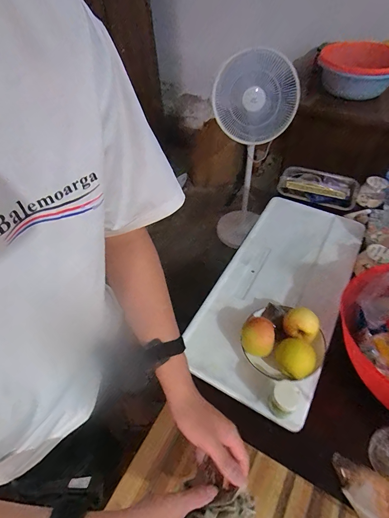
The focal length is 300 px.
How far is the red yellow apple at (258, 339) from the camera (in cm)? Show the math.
Endpoints: (259, 316), (259, 357)
Actual size: about 8.6 cm
Apparent size = 357 - 316 = 41 px
Depth = focal length * actual size / apparent size = 300 * 8.6 / 41 = 62.9 cm
